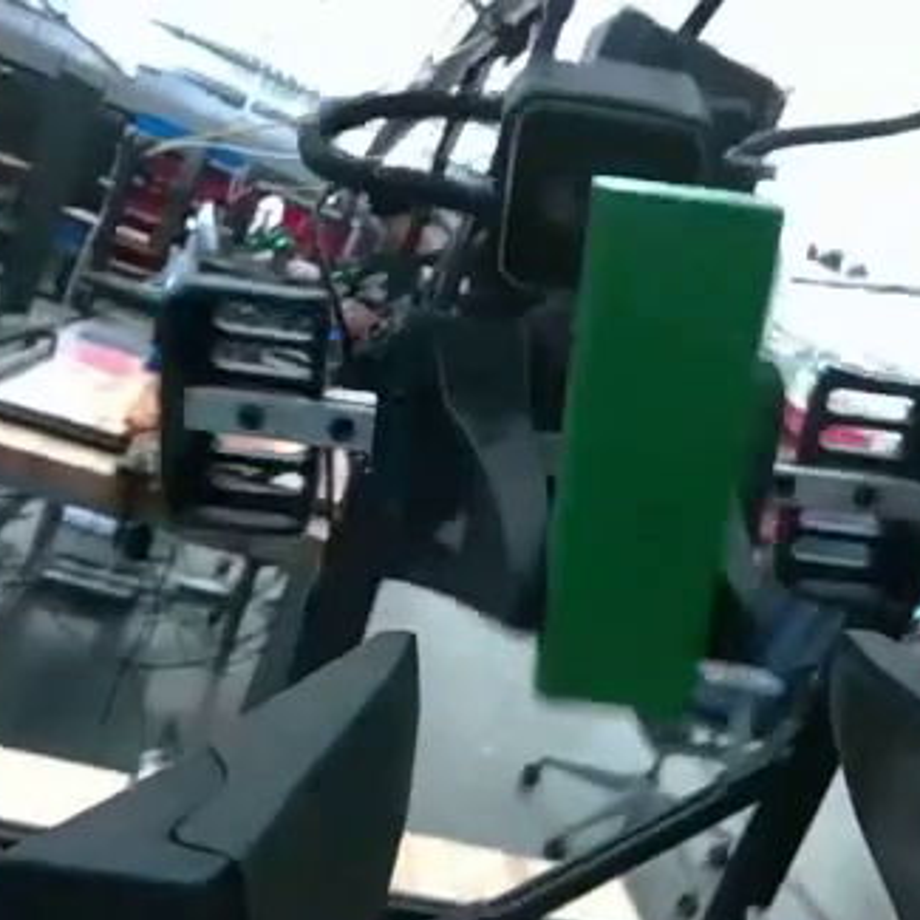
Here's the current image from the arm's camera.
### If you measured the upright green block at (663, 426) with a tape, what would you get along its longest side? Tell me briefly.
2.9 inches or so.

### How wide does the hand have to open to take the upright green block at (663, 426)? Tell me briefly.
I'd estimate 1.0 inches.

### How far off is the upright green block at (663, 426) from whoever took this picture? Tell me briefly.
It's roughly 4.9 inches from the lens.

